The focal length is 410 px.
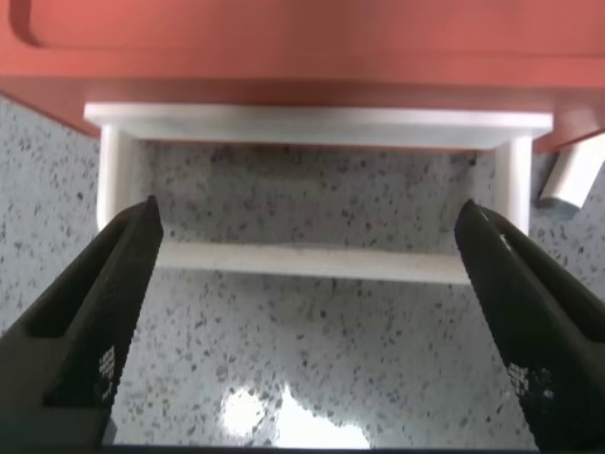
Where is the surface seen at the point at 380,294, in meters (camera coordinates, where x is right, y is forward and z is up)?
(0.034, 0.181, -0.030)

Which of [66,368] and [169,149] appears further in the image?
[169,149]

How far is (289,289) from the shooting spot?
18.1 cm

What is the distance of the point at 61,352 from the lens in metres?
0.068

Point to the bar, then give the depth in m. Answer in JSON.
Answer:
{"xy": [308, 261], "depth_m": 0.139}

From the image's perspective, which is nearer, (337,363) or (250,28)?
(250,28)

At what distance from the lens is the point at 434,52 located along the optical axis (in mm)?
107

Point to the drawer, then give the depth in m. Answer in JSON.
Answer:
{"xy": [305, 57], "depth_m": 0.105}

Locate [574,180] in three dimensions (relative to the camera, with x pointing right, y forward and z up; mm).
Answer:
(109, 170, 18)

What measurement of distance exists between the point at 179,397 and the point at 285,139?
0.402 ft

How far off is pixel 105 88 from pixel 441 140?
0.359 feet

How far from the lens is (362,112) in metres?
0.125

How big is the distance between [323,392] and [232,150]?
0.115 meters

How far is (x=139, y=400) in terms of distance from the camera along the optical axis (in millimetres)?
179

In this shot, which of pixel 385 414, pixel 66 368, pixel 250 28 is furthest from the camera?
pixel 385 414

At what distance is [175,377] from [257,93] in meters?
0.131

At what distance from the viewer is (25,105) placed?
12.7 centimetres

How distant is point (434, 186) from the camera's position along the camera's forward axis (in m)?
0.183

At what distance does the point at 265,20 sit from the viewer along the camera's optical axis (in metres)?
0.108
